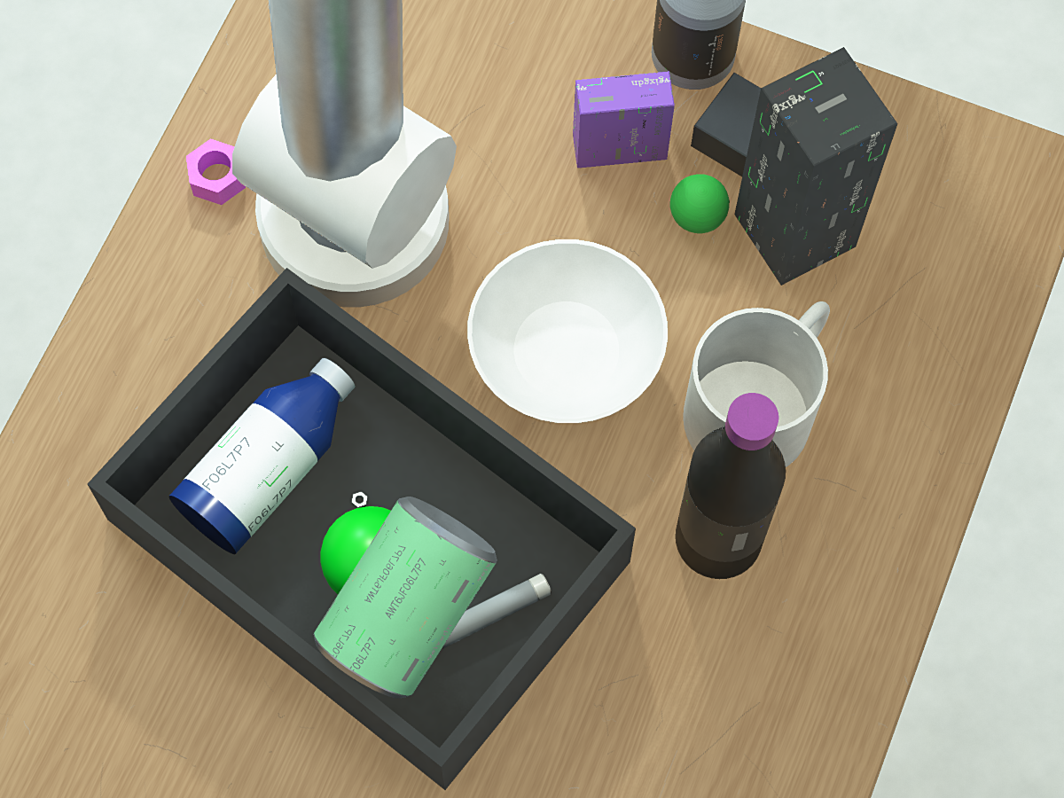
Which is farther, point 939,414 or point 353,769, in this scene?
point 939,414

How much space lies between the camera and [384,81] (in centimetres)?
132.6

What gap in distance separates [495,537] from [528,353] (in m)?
0.14

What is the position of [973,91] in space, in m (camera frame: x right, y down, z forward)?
(0.540, -0.376, 2.611)

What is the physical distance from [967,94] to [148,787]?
1.57 m

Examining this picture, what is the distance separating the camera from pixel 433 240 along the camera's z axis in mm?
1509

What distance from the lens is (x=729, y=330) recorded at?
4.749 feet

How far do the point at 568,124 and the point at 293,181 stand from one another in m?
0.25

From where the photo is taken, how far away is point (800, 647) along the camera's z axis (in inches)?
56.56

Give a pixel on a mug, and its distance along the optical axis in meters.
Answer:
(762,367), 1.507 meters

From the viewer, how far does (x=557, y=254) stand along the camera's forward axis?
1508mm

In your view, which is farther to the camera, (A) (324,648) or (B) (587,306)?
(B) (587,306)

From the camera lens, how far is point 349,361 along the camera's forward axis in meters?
1.50

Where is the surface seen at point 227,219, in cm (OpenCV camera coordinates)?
(-22.2, -13.1, 155.2)

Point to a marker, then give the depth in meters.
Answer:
(500, 607), 1.426 meters

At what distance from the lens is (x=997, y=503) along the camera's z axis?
241.6 centimetres

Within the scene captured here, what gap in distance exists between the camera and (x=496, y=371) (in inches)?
58.58

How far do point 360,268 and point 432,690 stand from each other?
11.88 inches

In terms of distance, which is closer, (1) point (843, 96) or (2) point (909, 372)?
(1) point (843, 96)
